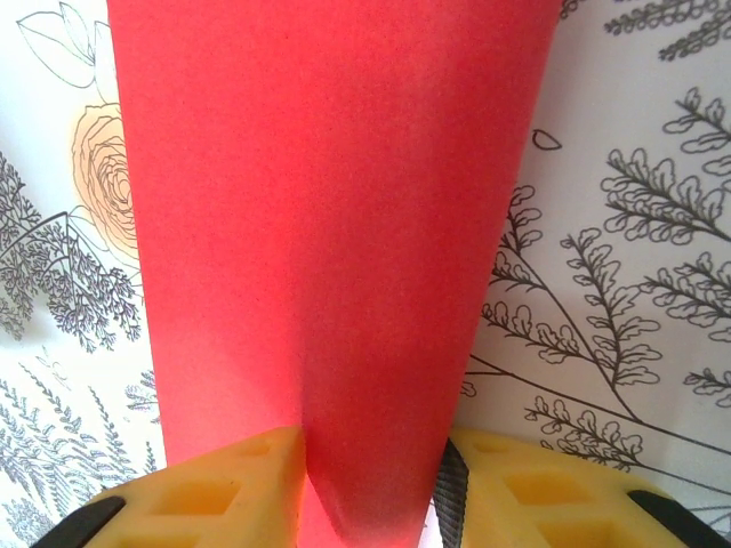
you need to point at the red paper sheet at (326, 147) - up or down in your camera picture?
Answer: up
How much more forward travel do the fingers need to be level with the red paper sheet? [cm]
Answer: about 0.6 cm
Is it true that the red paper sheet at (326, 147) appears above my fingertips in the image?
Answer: yes
